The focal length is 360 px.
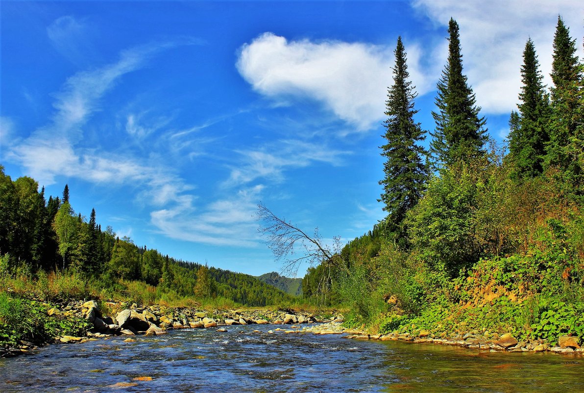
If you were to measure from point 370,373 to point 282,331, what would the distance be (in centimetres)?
1639

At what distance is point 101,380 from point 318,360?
5.37 m

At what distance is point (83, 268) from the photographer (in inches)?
2741

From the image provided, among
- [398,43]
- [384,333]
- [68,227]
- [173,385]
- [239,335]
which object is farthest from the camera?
[68,227]

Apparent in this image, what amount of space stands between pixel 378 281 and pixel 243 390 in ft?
48.6

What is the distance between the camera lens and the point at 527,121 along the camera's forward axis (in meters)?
42.1

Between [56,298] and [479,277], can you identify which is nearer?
[479,277]

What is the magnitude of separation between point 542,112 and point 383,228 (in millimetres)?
26135

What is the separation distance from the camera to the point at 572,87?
22484 mm

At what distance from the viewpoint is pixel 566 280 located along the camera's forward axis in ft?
37.8

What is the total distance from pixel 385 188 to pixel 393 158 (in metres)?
2.47

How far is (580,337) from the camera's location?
9539 millimetres

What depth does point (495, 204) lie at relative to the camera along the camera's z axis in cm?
1606

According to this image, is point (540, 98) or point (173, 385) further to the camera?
point (540, 98)

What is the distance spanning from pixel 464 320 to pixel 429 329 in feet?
4.74

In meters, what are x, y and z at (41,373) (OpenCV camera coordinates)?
(-5.43, 3.82, 7.86)

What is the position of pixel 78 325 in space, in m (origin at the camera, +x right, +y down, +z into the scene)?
(-9.14, 5.52, 15.54)

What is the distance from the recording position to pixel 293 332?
70.6 feet

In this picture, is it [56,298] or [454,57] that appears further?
[454,57]

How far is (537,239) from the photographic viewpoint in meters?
13.4

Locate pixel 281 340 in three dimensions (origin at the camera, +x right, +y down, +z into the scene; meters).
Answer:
(-0.46, 6.60, 16.61)

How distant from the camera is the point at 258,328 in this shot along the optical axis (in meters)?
26.6

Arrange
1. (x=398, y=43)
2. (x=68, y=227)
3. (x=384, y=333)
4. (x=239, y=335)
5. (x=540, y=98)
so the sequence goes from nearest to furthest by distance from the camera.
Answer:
(x=384, y=333) < (x=239, y=335) < (x=398, y=43) < (x=540, y=98) < (x=68, y=227)
